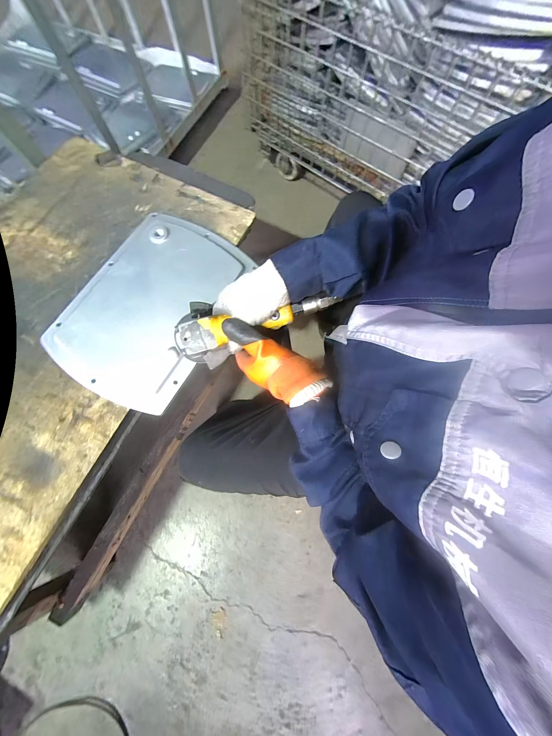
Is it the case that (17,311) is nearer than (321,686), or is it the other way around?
(17,311)

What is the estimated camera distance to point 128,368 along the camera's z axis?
0.43m

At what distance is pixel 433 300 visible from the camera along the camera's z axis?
0.636 feet

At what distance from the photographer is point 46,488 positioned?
1.267 feet

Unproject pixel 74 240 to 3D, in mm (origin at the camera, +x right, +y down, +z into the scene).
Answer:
(-422, -267, 509)

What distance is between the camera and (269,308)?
0.31 m

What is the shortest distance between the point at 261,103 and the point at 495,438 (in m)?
1.31

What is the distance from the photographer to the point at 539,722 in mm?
97

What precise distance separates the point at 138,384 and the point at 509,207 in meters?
0.49

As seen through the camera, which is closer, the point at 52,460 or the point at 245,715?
the point at 52,460

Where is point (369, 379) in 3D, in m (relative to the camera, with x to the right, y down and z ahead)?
(0.083, 0.010, 0.216)

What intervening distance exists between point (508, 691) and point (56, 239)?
2.619 feet

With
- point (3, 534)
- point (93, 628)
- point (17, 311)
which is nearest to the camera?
point (3, 534)

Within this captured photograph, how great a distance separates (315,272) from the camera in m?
0.30

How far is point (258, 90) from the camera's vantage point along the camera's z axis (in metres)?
0.89

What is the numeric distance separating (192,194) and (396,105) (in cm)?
63.9

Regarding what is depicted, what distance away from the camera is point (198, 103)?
3.682 feet

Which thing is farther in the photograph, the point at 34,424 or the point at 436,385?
the point at 34,424

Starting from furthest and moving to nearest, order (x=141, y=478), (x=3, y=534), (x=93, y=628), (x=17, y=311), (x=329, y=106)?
1. (x=329, y=106)
2. (x=93, y=628)
3. (x=141, y=478)
4. (x=17, y=311)
5. (x=3, y=534)

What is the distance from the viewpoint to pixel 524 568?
10.7 centimetres

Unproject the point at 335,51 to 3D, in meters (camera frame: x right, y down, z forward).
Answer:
(0.168, -0.894, 0.687)

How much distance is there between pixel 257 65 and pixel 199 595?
172.9 cm

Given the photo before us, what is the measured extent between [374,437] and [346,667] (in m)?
0.94
